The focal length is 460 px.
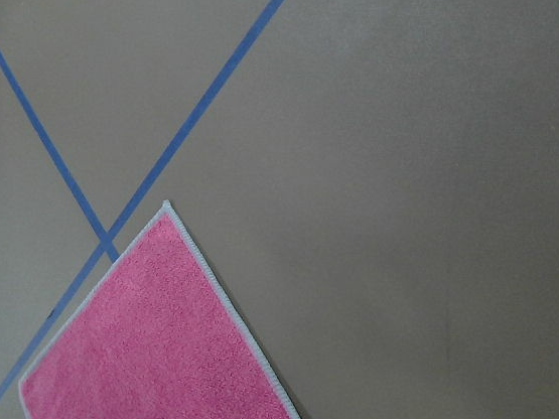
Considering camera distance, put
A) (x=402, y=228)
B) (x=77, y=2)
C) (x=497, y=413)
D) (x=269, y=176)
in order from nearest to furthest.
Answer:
(x=497, y=413) < (x=402, y=228) < (x=269, y=176) < (x=77, y=2)

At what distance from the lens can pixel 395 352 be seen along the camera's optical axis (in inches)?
9.85

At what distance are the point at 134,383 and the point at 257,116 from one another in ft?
0.71

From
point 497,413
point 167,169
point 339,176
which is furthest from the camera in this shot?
point 167,169

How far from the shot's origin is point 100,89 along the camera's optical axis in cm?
42.2

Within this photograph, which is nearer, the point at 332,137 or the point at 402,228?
the point at 402,228

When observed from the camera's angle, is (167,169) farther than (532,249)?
Yes

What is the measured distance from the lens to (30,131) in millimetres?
478

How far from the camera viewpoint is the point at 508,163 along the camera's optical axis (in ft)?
0.76

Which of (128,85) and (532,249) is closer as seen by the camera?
(532,249)

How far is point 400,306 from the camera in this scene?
0.25 m

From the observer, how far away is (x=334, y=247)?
27.7cm

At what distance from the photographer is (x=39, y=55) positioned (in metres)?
0.49

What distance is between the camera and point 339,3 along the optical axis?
296 mm

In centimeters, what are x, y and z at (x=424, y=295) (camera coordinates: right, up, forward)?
(7.7, -4.6, 24.5)

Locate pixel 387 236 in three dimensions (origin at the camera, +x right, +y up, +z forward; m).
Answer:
(0.061, -0.015, 0.261)

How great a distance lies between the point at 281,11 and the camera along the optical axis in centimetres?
32.0

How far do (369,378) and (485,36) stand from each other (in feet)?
0.64

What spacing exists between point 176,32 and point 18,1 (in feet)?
0.90

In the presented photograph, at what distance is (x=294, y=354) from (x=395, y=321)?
6.7 cm

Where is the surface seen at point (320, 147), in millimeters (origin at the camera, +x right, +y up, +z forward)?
(26, 39, 291)

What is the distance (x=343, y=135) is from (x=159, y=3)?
218 millimetres

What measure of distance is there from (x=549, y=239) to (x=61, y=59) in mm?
451
